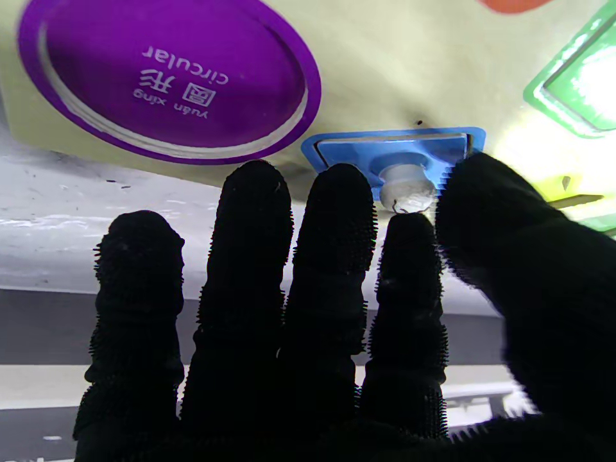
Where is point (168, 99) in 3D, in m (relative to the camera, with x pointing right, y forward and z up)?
(-0.026, 0.064, 0.024)

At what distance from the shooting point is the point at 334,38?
0.05 metres

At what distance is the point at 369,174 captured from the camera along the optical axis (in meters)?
0.10

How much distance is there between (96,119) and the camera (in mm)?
68

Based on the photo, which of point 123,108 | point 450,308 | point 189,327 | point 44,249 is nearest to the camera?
point 123,108

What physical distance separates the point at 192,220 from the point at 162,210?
15mm

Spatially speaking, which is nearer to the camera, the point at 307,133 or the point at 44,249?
the point at 307,133

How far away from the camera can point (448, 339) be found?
0.61 m

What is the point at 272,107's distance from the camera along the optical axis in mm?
68

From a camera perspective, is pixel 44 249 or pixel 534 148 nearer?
pixel 534 148

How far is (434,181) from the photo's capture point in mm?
103

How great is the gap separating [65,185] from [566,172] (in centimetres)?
14.8

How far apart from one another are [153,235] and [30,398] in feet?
1.01

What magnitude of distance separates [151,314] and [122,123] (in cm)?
5.3

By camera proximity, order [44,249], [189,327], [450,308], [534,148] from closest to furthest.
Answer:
[534,148]
[44,249]
[189,327]
[450,308]

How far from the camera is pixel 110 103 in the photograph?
64mm

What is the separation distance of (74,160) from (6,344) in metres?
0.29

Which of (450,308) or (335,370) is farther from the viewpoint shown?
(450,308)

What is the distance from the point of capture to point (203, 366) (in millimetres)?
88

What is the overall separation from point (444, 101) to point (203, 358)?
0.264 ft

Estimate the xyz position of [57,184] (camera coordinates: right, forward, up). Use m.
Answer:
(-0.079, 0.106, 0.015)

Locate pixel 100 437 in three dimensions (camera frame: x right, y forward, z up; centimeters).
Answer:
(-5.2, 8.4, -5.2)

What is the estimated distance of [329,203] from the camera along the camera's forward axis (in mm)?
88
